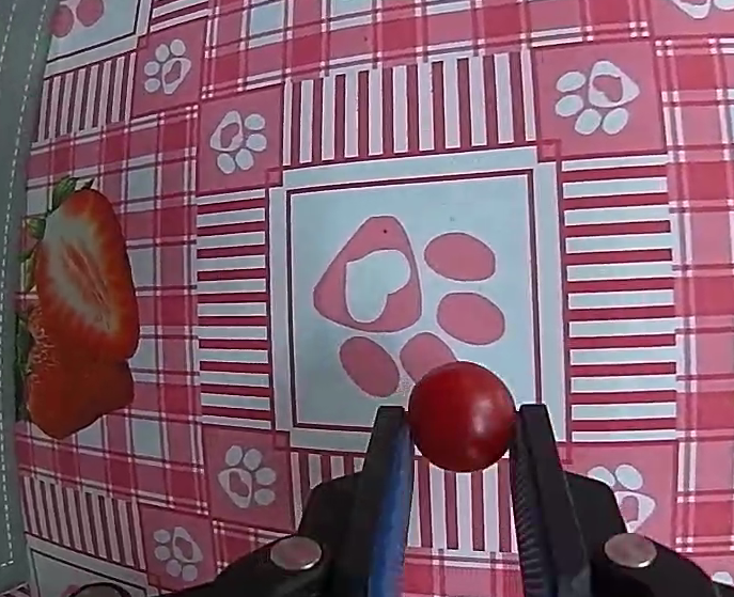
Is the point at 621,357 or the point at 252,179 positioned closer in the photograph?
the point at 621,357

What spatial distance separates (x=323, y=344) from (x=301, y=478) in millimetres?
37

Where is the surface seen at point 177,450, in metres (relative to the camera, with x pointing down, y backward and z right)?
(0.046, -0.191, -0.058)

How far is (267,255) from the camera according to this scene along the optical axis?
0.18m

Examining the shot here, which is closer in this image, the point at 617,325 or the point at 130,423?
the point at 617,325

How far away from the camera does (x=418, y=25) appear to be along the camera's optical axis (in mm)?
161

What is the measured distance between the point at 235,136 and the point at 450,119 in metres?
0.06

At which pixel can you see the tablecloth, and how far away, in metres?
(688,229), 0.135 metres

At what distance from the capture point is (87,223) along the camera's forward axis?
208 mm

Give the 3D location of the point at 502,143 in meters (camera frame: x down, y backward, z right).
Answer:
(-0.037, -0.153, 0.032)

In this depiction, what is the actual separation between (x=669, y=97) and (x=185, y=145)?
13.7 cm

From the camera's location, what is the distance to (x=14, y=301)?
0.22 m

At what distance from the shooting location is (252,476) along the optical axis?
180mm

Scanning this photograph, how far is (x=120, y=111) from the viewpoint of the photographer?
0.667 ft

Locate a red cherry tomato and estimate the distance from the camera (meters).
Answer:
[461,418], 0.113 meters

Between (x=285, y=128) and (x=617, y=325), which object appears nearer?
(x=617, y=325)

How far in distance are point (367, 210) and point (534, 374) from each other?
5.8cm

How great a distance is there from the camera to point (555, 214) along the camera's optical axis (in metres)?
0.15

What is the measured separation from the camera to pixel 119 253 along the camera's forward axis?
0.20 meters
